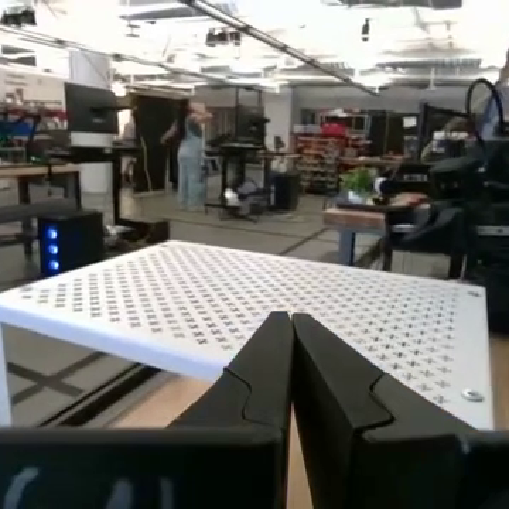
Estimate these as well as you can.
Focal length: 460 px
Measured from the fingertips, the white perforated board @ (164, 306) is 8.6 inches away.
